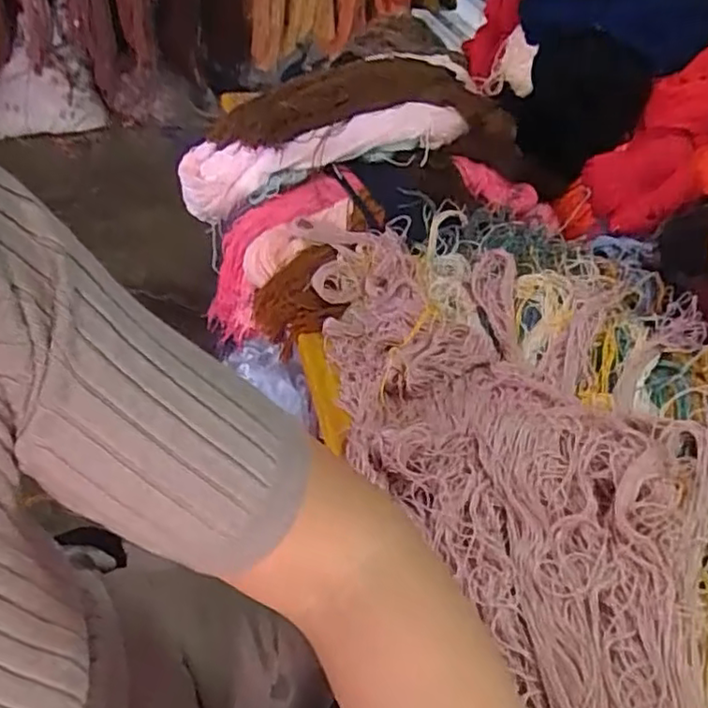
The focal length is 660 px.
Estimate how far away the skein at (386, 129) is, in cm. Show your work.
Endpoints: (184, 202), (454, 109)
Actual span ≈ 36.4 cm
Apparent span = √((454 - 184)² + (202 - 109)²) = 286 px
Distance = focal length · actual span / apparent span = 660 · 36.4 / 286 = 84.0 cm
